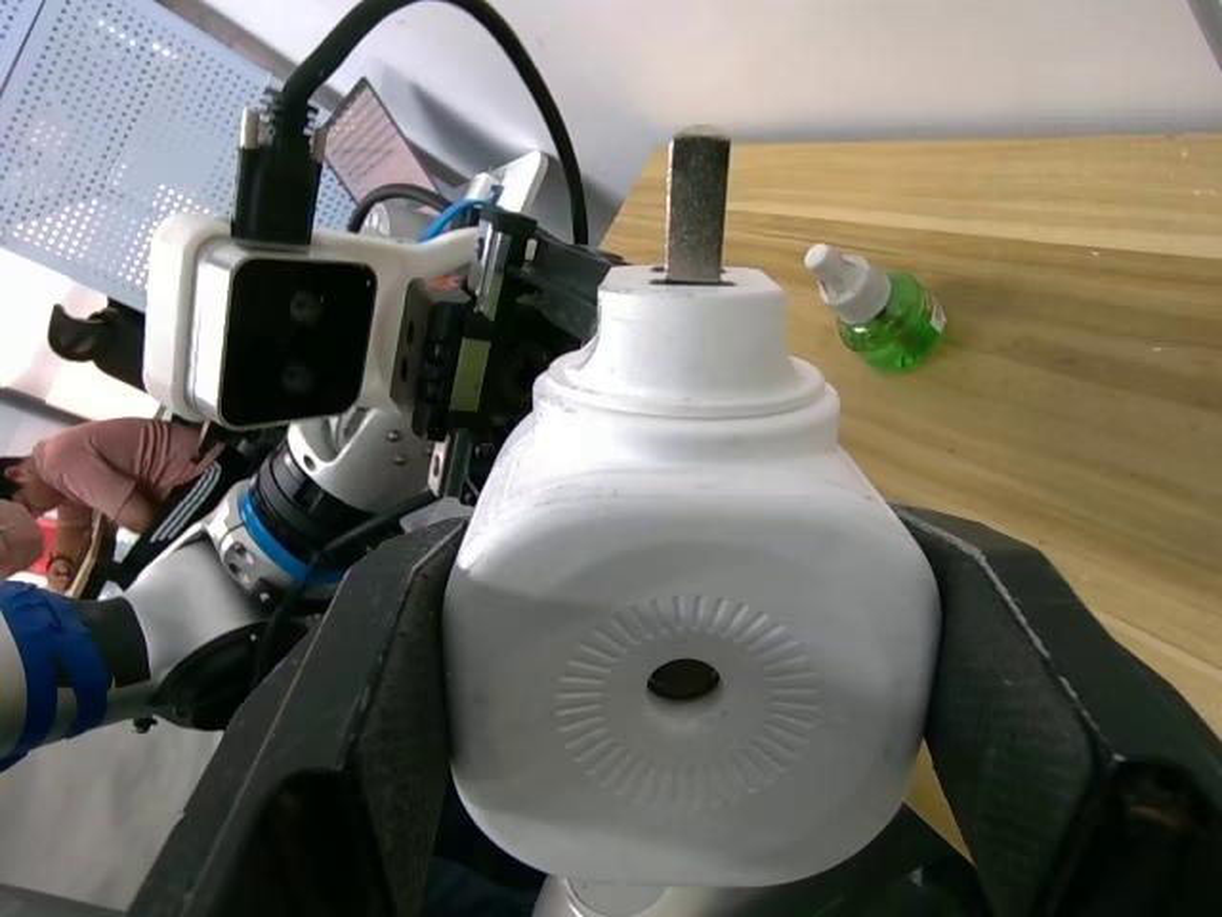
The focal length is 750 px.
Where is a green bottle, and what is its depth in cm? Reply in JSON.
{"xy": [888, 319], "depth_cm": 35.5}
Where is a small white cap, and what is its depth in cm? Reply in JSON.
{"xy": [854, 287], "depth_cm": 34.4}
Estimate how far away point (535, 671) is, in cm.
8.1
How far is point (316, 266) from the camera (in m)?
0.173
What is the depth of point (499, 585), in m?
0.077
